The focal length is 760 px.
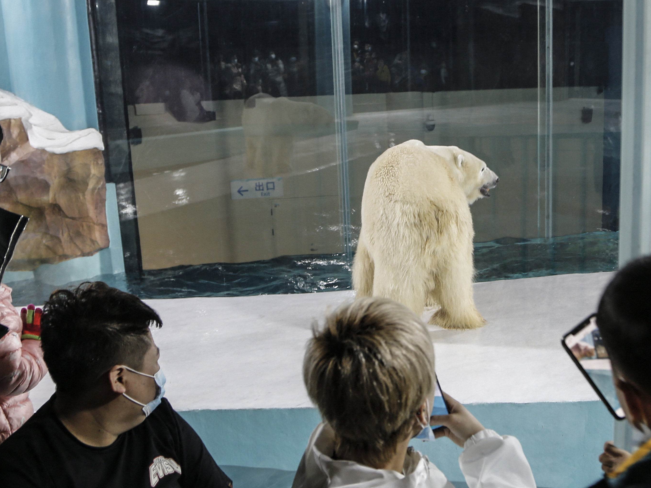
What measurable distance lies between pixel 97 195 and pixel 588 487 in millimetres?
3980

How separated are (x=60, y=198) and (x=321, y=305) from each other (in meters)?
1.65

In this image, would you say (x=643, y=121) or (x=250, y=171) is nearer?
(x=643, y=121)

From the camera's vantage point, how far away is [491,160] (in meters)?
3.95

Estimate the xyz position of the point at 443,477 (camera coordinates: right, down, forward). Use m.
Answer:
(0.17, 0.34, 1.09)

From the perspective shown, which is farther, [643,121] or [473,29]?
[473,29]

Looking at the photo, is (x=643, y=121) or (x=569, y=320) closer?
(x=643, y=121)

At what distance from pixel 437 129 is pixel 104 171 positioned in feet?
5.88

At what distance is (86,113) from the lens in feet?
13.0

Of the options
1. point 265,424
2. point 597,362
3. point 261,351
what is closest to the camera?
point 597,362

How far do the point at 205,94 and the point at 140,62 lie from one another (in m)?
0.36

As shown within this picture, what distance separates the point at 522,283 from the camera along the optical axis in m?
3.75

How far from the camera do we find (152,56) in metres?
4.20

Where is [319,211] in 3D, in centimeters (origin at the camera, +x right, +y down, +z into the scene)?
(-2, -18, 432)

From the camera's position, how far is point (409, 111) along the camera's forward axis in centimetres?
402

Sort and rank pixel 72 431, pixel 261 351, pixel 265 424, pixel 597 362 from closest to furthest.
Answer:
pixel 597 362, pixel 72 431, pixel 265 424, pixel 261 351

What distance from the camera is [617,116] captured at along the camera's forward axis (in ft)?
13.1

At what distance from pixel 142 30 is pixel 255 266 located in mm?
1376

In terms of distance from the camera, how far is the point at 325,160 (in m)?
4.23

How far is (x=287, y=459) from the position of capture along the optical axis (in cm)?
280

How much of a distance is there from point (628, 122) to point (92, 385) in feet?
3.44

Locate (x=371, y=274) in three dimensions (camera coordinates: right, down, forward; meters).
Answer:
(0.19, 0.13, 3.09)

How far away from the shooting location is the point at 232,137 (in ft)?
14.2
